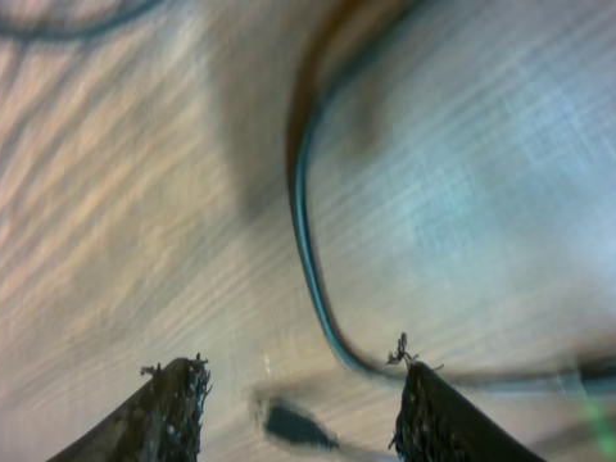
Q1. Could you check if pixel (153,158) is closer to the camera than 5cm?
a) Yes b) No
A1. b

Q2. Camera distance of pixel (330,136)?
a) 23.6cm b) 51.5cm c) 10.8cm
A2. c

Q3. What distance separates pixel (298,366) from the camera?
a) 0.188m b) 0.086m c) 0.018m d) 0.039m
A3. a

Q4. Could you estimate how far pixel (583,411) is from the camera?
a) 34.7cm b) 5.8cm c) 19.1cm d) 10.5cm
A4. c

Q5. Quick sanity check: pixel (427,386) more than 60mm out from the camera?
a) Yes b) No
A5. a

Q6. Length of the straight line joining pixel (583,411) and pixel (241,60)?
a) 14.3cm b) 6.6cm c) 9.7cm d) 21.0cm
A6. d

